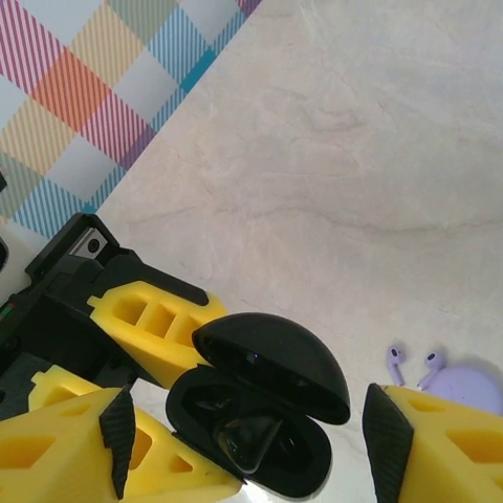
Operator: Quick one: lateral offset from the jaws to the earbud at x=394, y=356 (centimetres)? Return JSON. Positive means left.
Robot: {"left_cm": -12.1}
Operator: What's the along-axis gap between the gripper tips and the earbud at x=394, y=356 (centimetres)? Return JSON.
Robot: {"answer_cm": 19.3}
